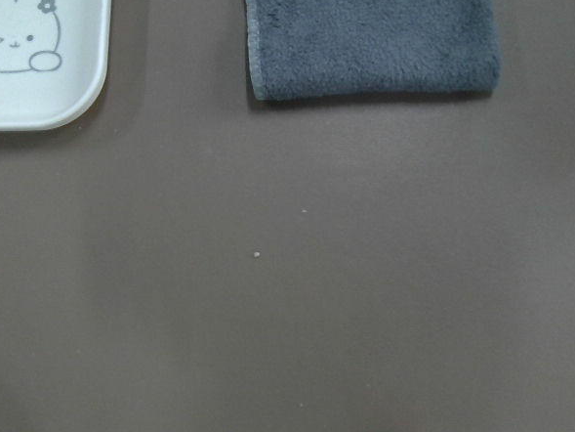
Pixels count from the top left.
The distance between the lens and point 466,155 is 8.8in.
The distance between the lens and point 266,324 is 8.6in.
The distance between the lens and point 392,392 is 8.3in.
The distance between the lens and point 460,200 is 8.7in.
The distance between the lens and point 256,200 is 9.0in.
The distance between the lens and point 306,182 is 8.9in.
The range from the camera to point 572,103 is 8.8in.
